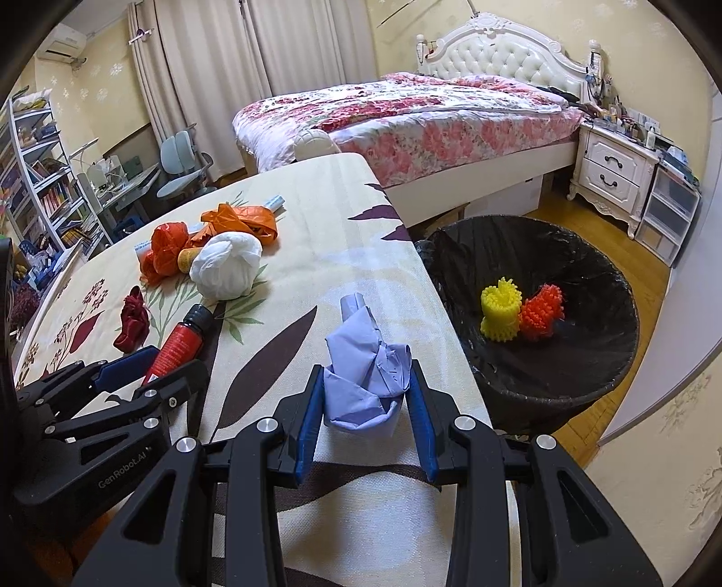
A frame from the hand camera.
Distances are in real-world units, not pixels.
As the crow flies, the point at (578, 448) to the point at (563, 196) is 1577 millimetres.
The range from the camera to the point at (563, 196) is 1388 millimetres.
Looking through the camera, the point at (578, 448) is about 537 millimetres away.
